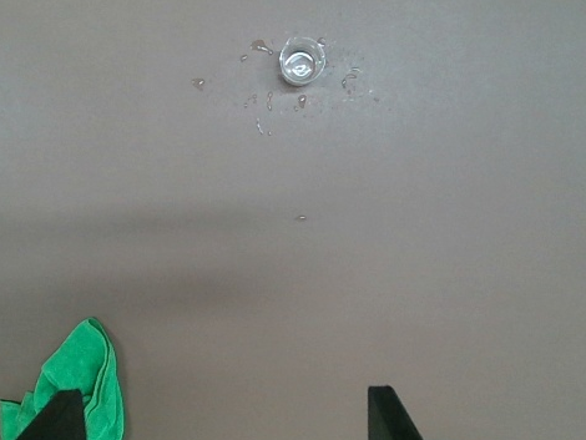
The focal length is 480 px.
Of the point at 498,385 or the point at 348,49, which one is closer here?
the point at 348,49

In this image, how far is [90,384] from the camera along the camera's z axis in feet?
2.044

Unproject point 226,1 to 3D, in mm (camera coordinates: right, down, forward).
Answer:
(-81, -265, 578)

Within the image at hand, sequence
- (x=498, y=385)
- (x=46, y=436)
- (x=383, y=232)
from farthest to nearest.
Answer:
1. (x=498, y=385)
2. (x=383, y=232)
3. (x=46, y=436)

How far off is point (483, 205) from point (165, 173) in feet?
1.345

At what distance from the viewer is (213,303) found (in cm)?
64.0

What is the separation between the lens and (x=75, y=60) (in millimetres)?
579

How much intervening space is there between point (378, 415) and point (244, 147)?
0.499 m

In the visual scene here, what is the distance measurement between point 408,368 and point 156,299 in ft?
1.164

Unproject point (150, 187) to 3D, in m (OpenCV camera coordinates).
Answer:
(-0.184, -0.042, 0.610)

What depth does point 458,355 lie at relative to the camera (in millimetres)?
670

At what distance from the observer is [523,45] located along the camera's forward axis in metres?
0.605

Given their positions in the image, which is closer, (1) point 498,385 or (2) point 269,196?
(2) point 269,196

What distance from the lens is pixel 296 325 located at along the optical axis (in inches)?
25.64

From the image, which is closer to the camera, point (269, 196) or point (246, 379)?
point (269, 196)

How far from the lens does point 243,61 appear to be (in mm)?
591

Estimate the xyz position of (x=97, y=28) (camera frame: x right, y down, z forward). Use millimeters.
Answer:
(-240, -236, 574)

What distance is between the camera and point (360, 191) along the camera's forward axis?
62.5 cm

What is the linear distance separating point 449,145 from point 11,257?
58.9 centimetres

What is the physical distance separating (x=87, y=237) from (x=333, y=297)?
13.14 inches

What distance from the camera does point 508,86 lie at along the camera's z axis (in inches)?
24.10

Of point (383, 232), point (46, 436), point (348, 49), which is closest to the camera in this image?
point (46, 436)

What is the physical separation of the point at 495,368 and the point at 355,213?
0.291 m
